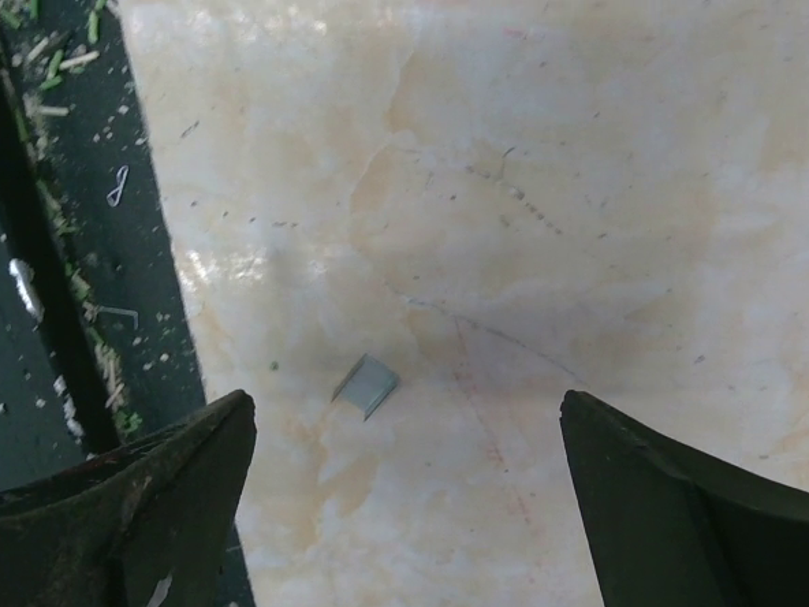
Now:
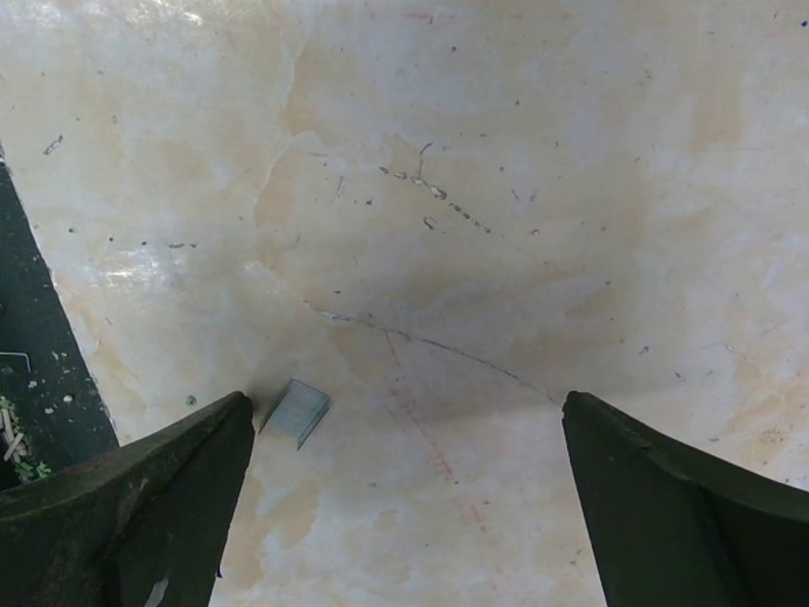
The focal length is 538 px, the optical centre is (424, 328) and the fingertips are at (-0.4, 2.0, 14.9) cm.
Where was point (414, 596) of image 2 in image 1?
[455, 579]
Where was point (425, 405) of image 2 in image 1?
[485, 392]
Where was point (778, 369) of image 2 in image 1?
out of view
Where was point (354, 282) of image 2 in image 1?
[432, 269]
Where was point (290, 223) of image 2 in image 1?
[381, 211]
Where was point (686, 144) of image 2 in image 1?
[755, 163]
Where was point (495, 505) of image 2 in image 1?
[541, 497]
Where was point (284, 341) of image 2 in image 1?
[363, 318]
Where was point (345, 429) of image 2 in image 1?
[408, 407]
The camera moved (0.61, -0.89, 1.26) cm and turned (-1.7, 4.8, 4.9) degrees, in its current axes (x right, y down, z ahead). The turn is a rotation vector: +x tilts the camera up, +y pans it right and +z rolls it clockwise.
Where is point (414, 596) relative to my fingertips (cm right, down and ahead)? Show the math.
Same point in image 1: (455, 579)
Lens distortion: small
Corrected for the turn = (455, 579) rotated by (1.7, -4.8, -4.9) degrees = (430, 558)
Disparity in y = 558 - 596 = -38 px
Pixels from centre = 558 - 328 = 230 px
Depth = (focal length * move down - pixels from centre * move ahead) / disparity = (538 * (-0.89) - 230 * 1.26) / (-38) = (-478.82 - 289.8) / (-38) = -768.62 / (-38) = 20.2 cm
Right of the camera = (x - centre x) * depth / focal length = (414 - 424) * 20.2 / 538 = -0.4 cm
Down from the camera = (y - centre y) * depth / focal length = (596 - 328) * 20.2 / 538 = 10.1 cm
Offset = (right, down, depth) - fingertips = (-0.4, 10.1, 20.2) - (-0.4, 2.0, 14.9) = (0.0, 8.1, 5.3) cm
Between the fingers? no
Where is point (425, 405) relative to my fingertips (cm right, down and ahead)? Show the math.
Same point in image 1: (485, 392)
Lens distortion: small
Corrected for the turn = (485, 392) rotated by (1.7, -4.8, -4.9) degrees = (444, 372)
Disparity in y = 372 - 405 = -33 px
Pixels from centre = 372 - 328 = 44 px
Depth = (focal length * move down - pixels from centre * move ahead) / disparity = (538 * (-0.89) - 44 * 1.26) / (-33) = (-478.82 - 55.44) / (-33) = -534.26 / (-33) = 16.2 cm
Right of the camera = (x - centre x) * depth / focal length = (425 - 424) * 16.2 / 538 = 0.0 cm
Down from the camera = (y - centre y) * depth / focal length = (405 - 328) * 16.2 / 538 = 2.3 cm
Offset = (right, down, depth) - fingertips = (0.0, 2.3, 16.2) - (-0.4, 2.0, 14.9) = (0.4, 0.3, 1.3) cm
Between the fingers? maybe
